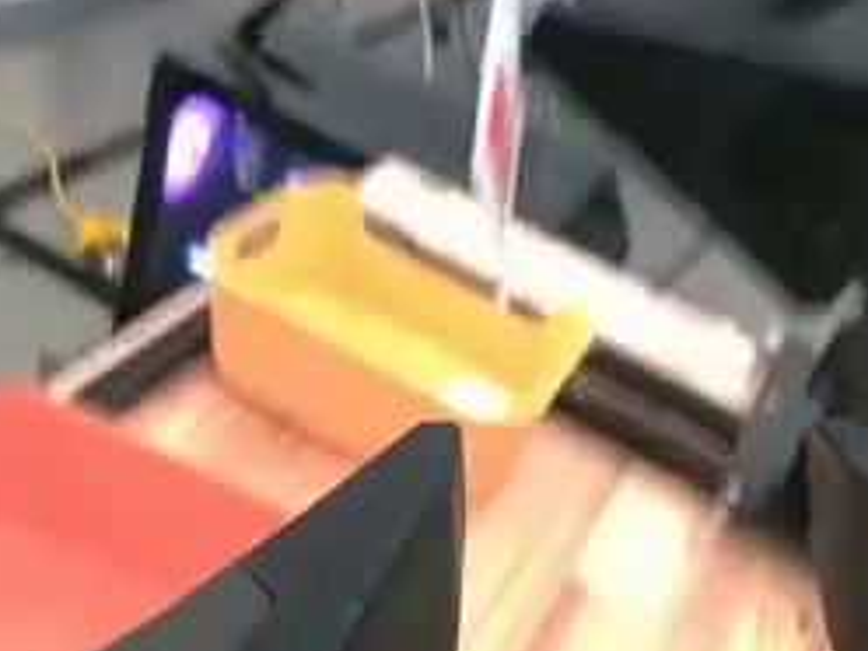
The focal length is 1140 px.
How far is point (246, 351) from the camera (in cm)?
61.7
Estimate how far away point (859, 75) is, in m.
0.19
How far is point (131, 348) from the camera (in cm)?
62.3
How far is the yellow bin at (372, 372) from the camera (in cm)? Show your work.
Real size ≈ 20.6 cm
Opposite edges: (214, 241), (535, 427)
Size in pixels = √((535 − 214)² + (427 − 241)²) = 371 px
Distance from the camera = focal length × real size / size in pixels = 1140 × 20.6 / 371 = 63.3 cm
